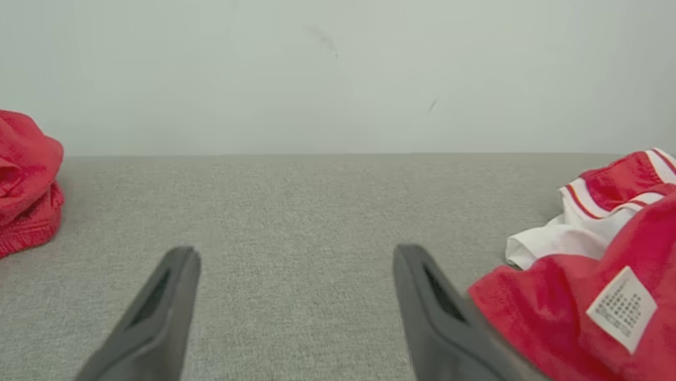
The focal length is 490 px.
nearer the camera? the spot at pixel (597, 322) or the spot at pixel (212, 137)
the spot at pixel (597, 322)
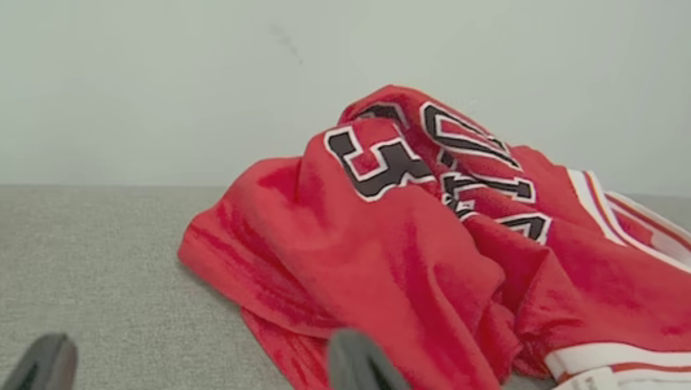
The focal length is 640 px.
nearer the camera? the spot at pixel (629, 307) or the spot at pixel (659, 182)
the spot at pixel (629, 307)
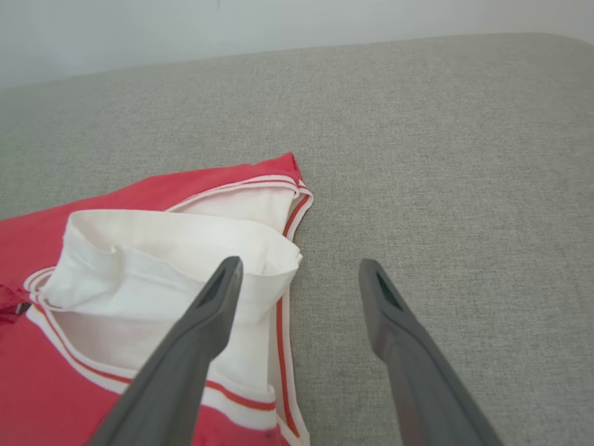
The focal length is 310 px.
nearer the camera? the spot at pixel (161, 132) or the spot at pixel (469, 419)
the spot at pixel (469, 419)
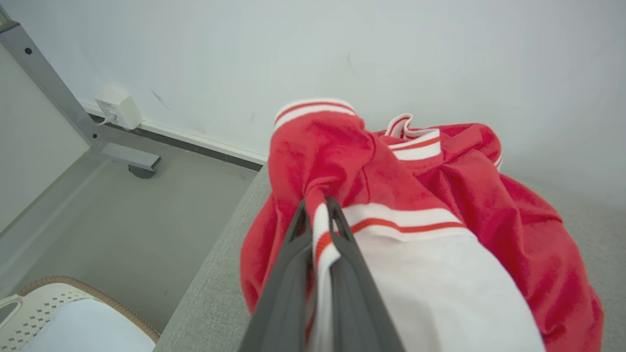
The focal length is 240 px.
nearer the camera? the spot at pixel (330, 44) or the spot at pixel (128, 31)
the spot at pixel (330, 44)
